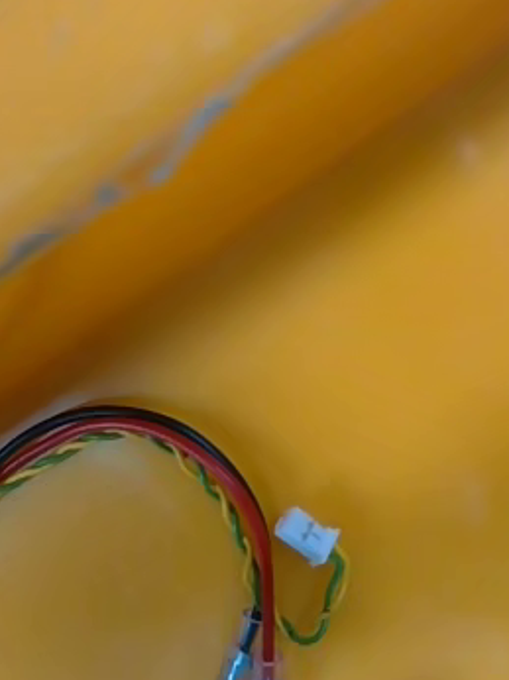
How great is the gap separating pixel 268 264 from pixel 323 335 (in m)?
0.013

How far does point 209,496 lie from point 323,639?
31mm

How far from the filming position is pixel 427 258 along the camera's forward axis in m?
0.112

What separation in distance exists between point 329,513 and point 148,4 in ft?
0.296

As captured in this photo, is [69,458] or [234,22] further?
[69,458]

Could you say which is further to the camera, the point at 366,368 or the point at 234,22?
the point at 366,368

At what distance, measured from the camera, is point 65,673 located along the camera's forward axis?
13.9 centimetres

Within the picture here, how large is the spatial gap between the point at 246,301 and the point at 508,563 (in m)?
0.058

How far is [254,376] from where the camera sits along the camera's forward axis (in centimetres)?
12.1

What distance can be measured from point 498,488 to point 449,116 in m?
0.056

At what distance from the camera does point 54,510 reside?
132 mm

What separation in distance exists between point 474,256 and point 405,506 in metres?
0.040

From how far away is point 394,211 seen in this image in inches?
4.40

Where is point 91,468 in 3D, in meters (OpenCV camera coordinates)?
(-0.027, 0.021, 0.129)

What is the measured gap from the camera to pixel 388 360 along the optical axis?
4.59 inches

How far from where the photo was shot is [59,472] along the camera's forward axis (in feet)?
0.427

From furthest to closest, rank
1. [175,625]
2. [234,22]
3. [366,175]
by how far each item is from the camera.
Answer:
[175,625] > [366,175] > [234,22]

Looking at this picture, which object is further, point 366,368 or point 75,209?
point 366,368

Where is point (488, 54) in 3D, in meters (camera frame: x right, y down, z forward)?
(0.031, -0.038, 0.101)

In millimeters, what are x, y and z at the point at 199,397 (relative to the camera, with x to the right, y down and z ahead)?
(-9, 9, 123)

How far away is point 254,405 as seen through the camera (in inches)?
4.80

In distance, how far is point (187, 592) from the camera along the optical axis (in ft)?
0.429

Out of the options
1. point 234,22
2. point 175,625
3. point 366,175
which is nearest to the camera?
point 234,22
